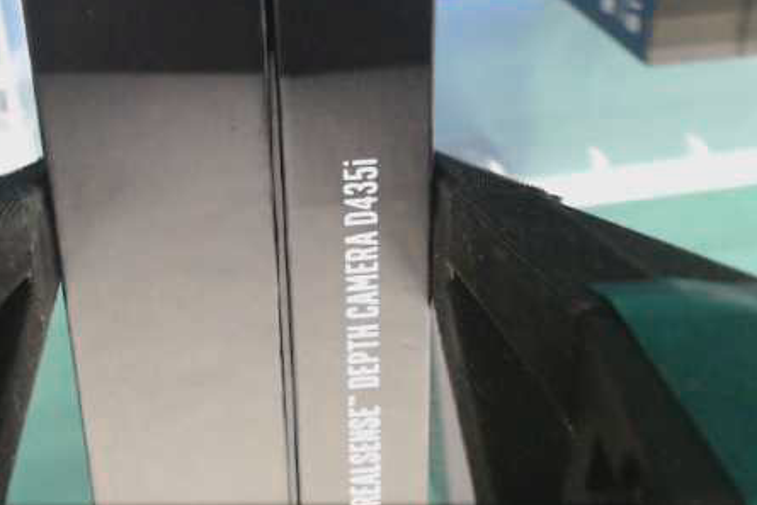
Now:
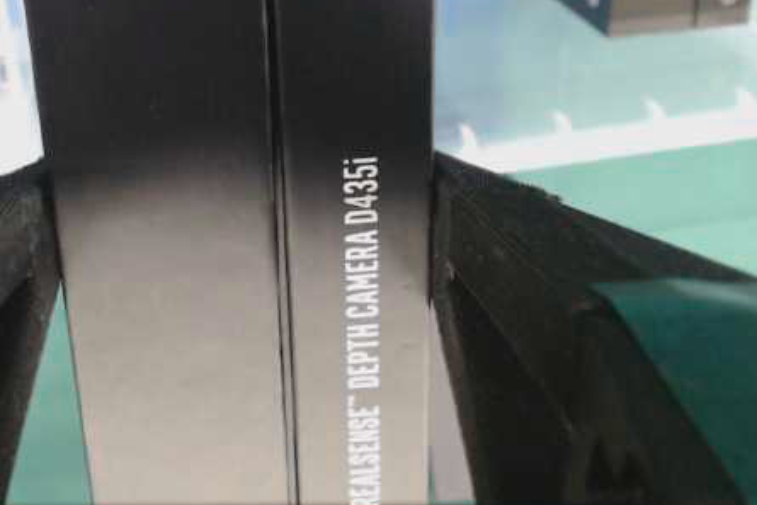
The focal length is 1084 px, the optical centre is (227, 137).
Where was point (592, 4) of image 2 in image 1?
[632, 29]
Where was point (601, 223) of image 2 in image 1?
on the gripper
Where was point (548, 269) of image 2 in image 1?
on the gripper
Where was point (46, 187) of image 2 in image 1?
on the gripper
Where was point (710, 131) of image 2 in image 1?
out of view
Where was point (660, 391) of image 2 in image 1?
on the gripper
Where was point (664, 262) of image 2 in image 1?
on the gripper
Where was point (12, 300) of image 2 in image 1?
on the gripper
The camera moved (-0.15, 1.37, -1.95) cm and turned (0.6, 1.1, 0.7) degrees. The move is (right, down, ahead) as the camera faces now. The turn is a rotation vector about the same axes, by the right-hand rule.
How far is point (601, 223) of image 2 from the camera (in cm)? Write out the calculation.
Match in image 1: it moves with the camera, so can't triangulate
Depth by eye ≈ 12.5 cm
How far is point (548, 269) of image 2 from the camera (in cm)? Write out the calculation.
Match in image 1: it moves with the camera, so can't triangulate
Depth by eye ≈ 11.1 cm
